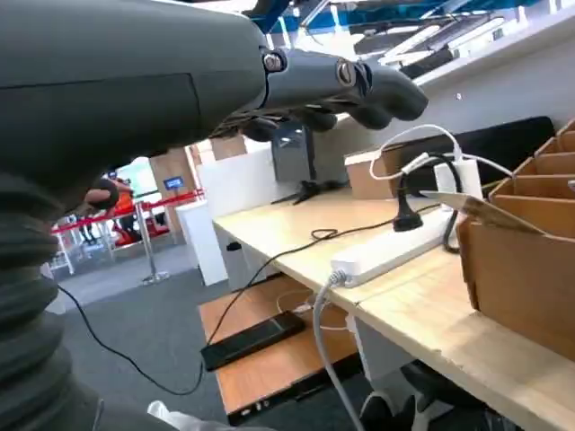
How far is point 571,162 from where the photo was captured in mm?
254

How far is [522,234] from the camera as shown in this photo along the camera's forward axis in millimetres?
208

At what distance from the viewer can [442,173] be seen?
447 millimetres

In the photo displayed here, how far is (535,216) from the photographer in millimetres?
242
